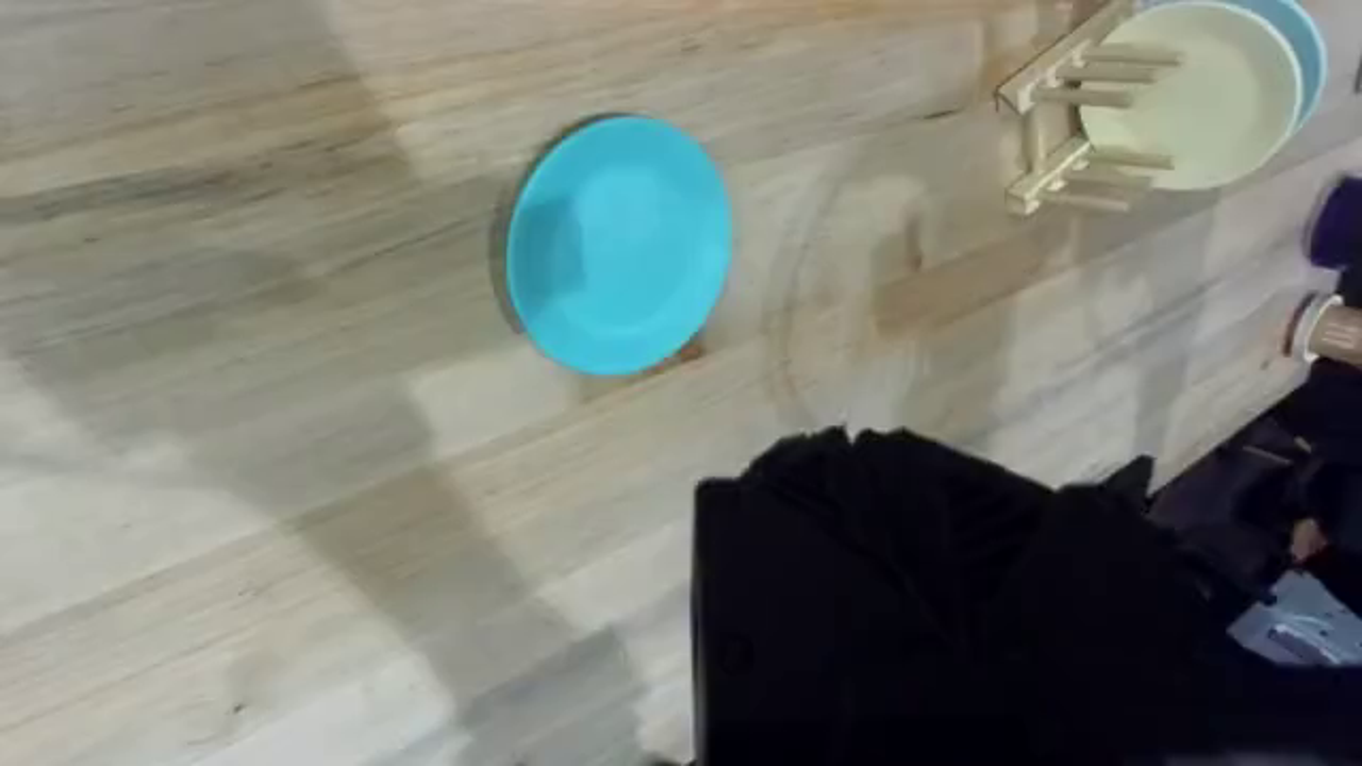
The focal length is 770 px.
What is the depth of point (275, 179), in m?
0.27
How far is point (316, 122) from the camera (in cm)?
26.8
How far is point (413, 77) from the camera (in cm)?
28.0
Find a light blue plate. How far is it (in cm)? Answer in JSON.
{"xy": [1292, 39], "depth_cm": 41.7}
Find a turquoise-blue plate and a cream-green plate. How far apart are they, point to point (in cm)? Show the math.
Turquoise-blue plate: pixel (618, 241), depth ≈ 34.6 cm
Cream-green plate: pixel (1188, 94), depth ≈ 44.8 cm
Gap in the image plane ≈ 33.9 cm
Depth gap = 44.8 − 34.6 = 10.2 cm
Distance = √(gap in the image plane² + depth gap²) = √(33.9² + 10.2²) = 35.4 cm
